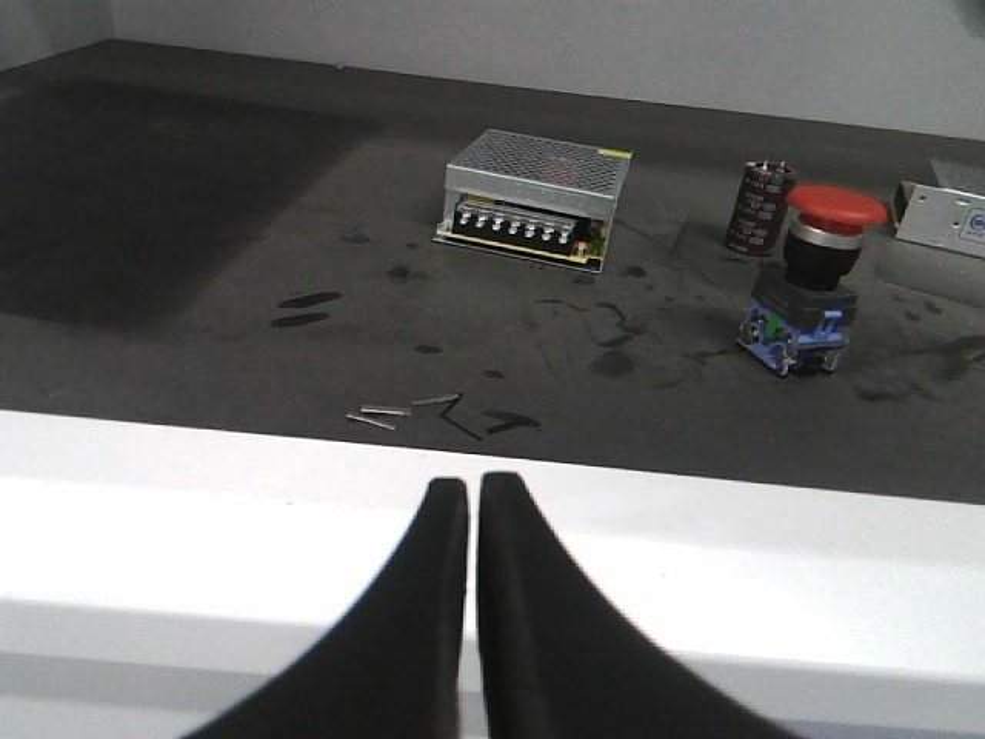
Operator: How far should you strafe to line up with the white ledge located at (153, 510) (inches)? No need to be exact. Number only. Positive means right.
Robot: -3
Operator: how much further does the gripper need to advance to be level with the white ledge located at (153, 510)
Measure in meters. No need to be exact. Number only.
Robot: 0.07
